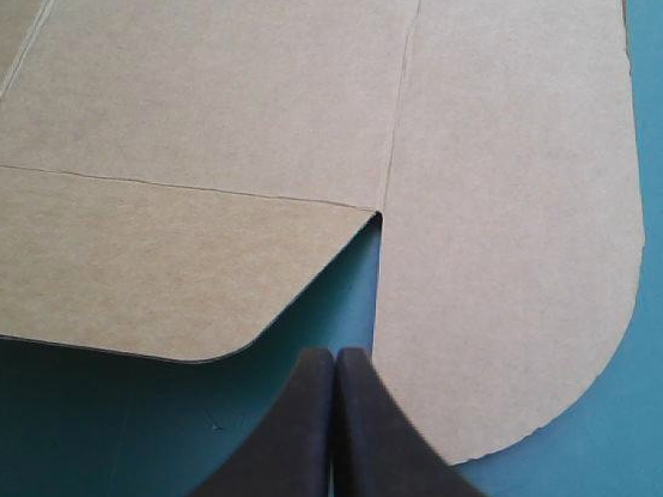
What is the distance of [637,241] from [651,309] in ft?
0.09

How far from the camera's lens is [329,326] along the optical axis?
21.8 centimetres

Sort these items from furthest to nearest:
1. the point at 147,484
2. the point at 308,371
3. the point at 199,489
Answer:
the point at 147,484
the point at 308,371
the point at 199,489

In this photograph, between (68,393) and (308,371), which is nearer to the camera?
(308,371)

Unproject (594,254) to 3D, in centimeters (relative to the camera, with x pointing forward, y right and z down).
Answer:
(22.3, 9.8, 0.2)

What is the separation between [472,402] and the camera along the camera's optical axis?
20.7 cm

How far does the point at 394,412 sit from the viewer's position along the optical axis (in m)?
0.09

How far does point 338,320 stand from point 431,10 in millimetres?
148

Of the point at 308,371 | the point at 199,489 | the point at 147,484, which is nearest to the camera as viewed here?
the point at 199,489

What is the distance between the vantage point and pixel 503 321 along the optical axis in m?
0.21

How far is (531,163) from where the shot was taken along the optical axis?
237mm

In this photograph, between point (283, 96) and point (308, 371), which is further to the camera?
point (283, 96)

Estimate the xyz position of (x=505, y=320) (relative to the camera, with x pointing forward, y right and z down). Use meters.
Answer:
(0.215, 0.063, 0.026)

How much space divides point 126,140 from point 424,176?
0.13m

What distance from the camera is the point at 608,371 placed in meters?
0.21

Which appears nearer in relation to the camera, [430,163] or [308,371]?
[308,371]

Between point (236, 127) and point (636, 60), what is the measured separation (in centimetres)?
17.2

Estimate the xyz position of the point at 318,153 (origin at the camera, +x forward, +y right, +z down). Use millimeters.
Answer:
(243, -5, -39)

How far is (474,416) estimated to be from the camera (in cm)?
20.6

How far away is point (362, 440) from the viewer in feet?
0.28

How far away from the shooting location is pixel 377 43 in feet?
0.86

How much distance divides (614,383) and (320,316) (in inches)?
4.10

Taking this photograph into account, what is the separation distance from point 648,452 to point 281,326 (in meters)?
0.13
